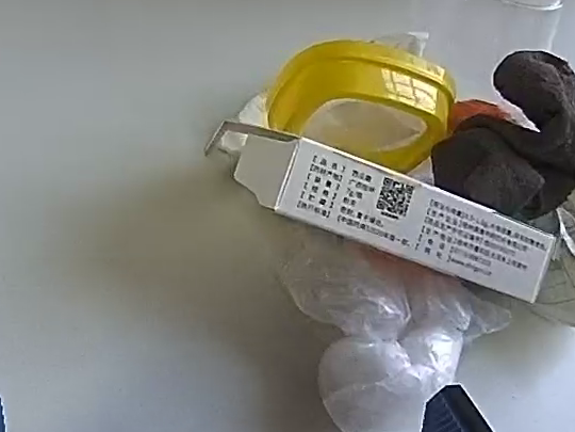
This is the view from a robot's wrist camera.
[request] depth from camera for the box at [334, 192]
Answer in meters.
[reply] 0.204m
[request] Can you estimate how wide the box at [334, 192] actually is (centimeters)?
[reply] 2.5cm
